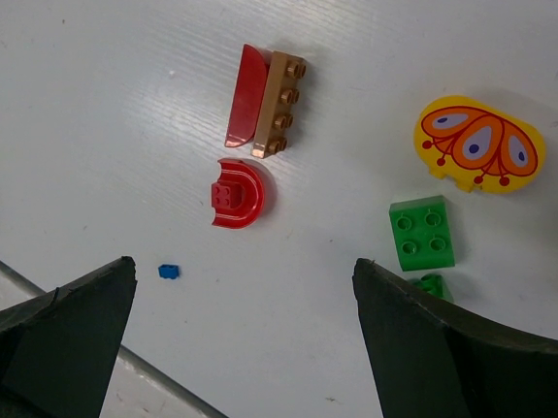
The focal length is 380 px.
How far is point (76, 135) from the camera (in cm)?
33.6
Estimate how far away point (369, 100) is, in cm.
23.6
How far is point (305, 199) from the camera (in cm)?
27.2
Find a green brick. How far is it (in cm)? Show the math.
Location: (419, 223)
Edge pixels: (415, 199), (427, 268)
Size in pixels = √((427 - 415)² + (268 - 199)²) = 70 px
True size ≈ 4.4 cm
Depth = focal length × true size / size in pixels = 380 × 4.4 / 70 = 23.9 cm
